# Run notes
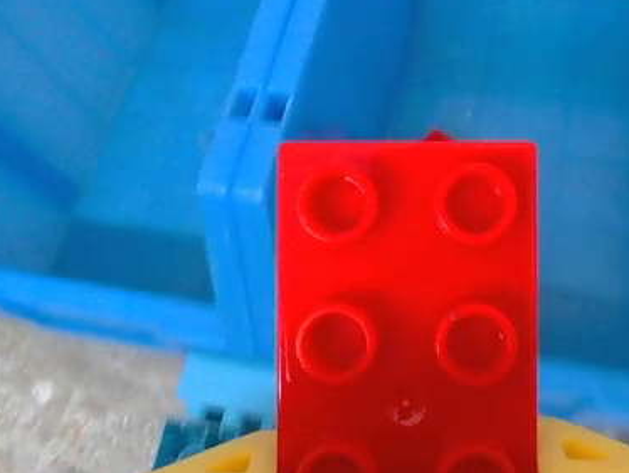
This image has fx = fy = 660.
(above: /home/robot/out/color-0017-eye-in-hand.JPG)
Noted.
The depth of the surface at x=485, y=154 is 2.7 inches.
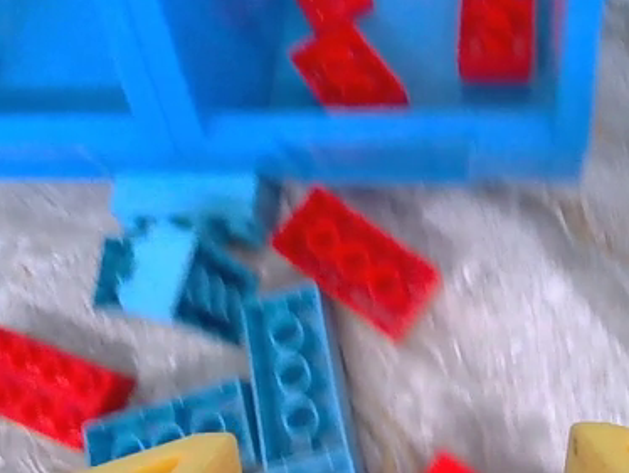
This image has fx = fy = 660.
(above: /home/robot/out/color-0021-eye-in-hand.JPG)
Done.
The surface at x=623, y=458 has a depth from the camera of 3.0 inches.
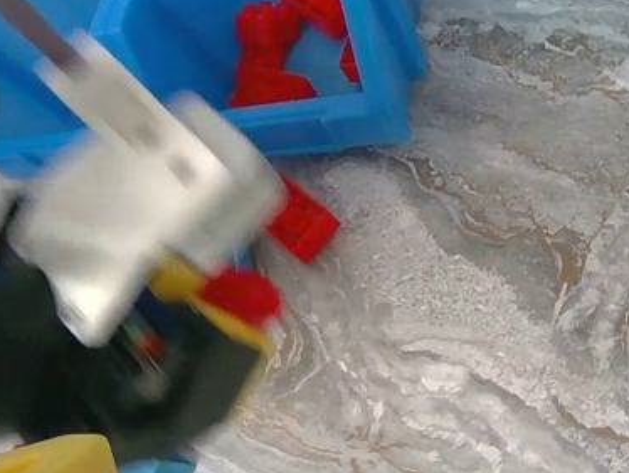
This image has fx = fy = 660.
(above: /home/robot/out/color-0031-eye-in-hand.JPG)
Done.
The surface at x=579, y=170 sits 13.2 inches from the camera.
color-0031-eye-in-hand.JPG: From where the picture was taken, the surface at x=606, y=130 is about 13.3 inches away.
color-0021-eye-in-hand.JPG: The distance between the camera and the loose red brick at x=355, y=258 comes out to 10.2 inches.
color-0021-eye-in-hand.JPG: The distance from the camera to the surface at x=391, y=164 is 9.8 inches.
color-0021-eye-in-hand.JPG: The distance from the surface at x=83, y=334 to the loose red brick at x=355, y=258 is 5.1 inches.
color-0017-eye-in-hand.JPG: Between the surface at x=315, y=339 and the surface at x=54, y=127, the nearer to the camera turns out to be the surface at x=315, y=339.
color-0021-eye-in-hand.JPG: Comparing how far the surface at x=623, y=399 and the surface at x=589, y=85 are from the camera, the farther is the surface at x=623, y=399.
